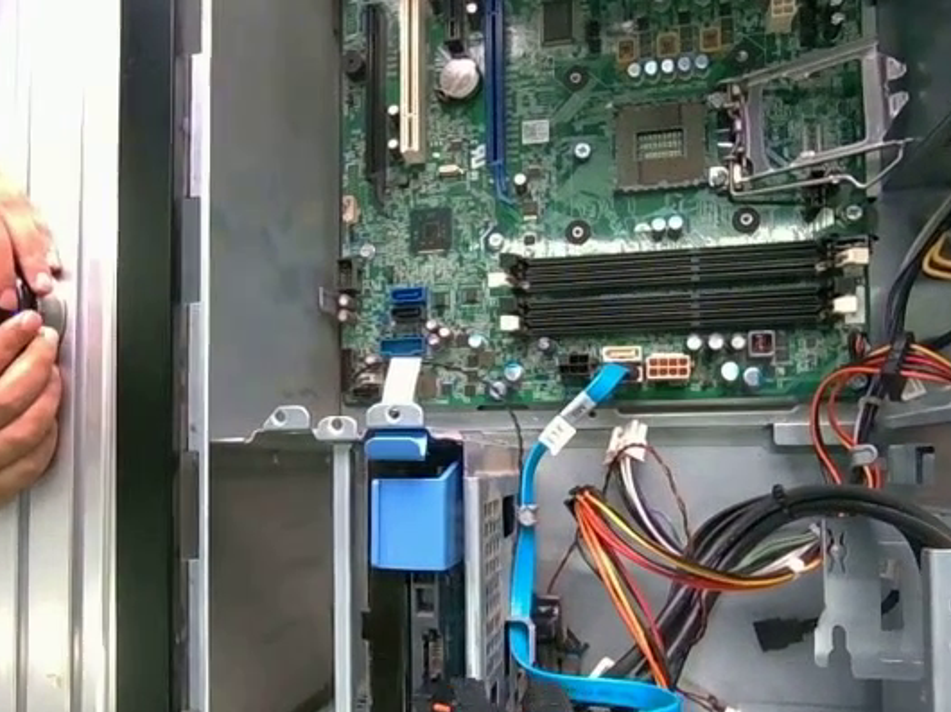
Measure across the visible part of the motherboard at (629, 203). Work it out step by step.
Real size ≈ 24.6 cm
Opposite edges: (341, 203), (869, 203)
Apparent size = 869 - 341 = 528 px
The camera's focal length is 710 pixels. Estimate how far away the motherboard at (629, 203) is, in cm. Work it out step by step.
Depth = focal length · real size / apparent size = 710 · 24.6 / 528 = 33.1 cm
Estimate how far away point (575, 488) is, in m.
0.31
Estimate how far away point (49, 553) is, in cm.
42.3
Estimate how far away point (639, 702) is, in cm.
22.0
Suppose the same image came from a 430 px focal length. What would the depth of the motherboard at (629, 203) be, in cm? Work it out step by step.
Depth = focal length · real size / apparent size = 430 · 24.6 / 528 = 20.0 cm
